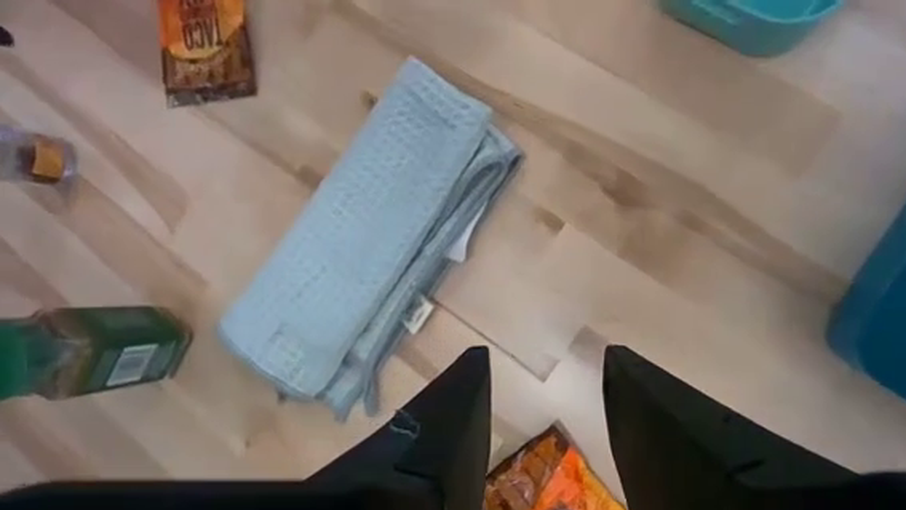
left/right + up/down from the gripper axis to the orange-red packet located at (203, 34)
It's 0.231 metres left and 0.095 metres up.

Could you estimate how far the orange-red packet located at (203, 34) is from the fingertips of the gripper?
Distance is 0.401 metres.

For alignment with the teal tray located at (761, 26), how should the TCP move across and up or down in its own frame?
It's 0.110 metres right and 0.085 metres up in the gripper's frame.

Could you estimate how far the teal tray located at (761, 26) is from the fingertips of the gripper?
Distance is 0.226 metres.

